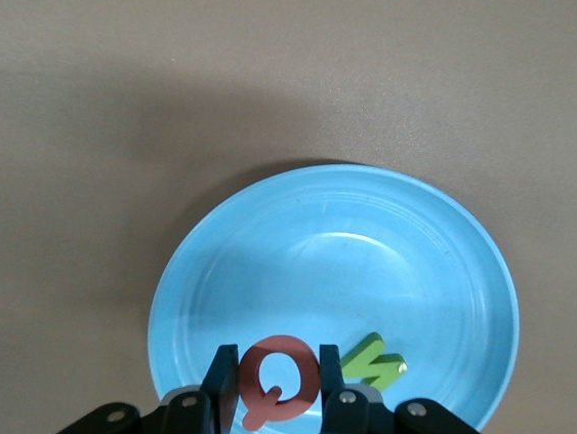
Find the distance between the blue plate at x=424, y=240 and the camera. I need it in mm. about 212 mm
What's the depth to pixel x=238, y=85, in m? about 0.204 m
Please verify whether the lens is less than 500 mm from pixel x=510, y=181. yes
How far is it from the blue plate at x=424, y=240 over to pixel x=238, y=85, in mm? about 128 mm
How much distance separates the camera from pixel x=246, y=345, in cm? about 22.9 cm
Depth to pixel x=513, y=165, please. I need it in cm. about 21.3 cm
